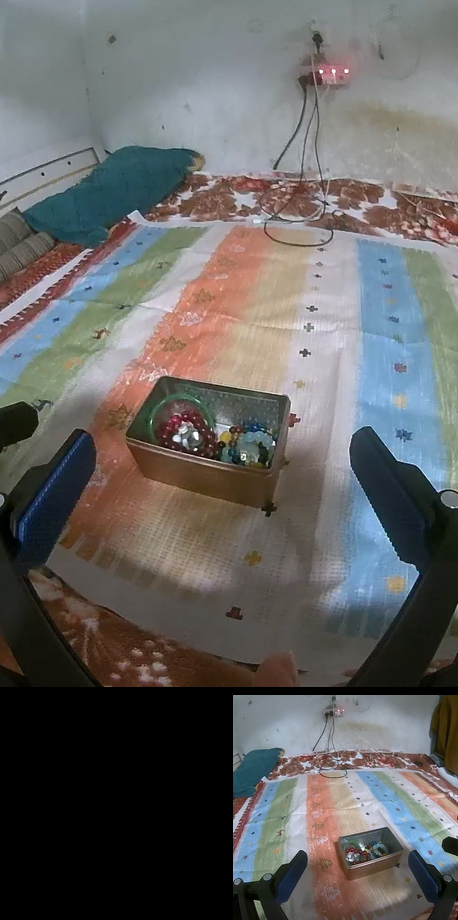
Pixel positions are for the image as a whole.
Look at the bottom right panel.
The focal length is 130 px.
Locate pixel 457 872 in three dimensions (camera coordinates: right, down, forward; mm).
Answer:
(343, 195, 228)

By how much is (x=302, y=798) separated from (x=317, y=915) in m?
0.472

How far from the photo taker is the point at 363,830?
406mm

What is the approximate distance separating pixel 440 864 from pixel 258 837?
0.615 metres

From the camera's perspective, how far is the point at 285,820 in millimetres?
435

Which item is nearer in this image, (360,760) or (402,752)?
(360,760)

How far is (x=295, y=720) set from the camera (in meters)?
0.838

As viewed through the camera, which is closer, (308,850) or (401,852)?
(401,852)

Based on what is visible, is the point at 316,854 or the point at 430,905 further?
the point at 316,854

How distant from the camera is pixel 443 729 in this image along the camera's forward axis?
81.2cm

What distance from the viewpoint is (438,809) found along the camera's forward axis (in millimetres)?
509

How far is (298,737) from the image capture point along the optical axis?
37.08 inches

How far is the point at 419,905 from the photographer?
17.7cm

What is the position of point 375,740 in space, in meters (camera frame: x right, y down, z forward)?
(0.279, -0.665, 1.074)

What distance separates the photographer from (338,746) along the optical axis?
106.4cm

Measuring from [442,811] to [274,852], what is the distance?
28.92 inches

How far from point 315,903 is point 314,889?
0.116ft
